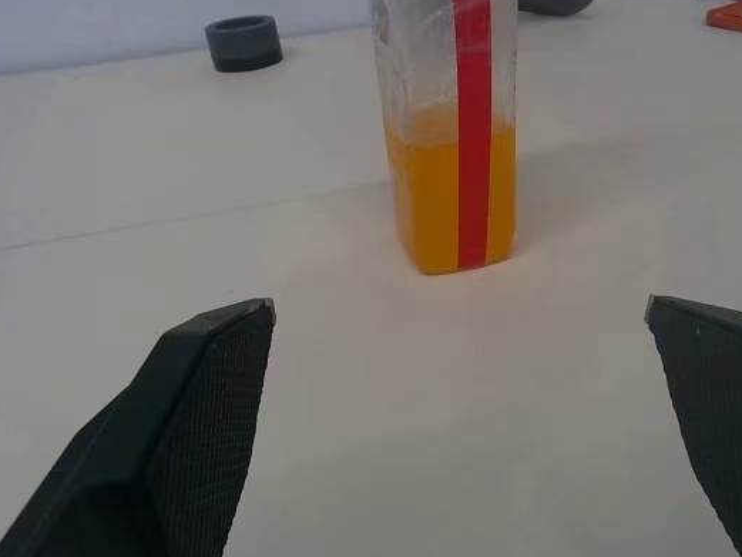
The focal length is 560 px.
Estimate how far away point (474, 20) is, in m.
0.17
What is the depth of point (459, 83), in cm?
18.2
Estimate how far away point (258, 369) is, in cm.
9.4
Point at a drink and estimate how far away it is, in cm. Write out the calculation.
Position in the image: (455, 198)
Edges: (380, 99), (514, 99)
Size in the image = 514 - 380 = 134 px
Actual size ≈ 4.7 cm
Distance from the camera = focal length * actual size / size in the image = 560 * 4.7 / 134 = 19.6 cm
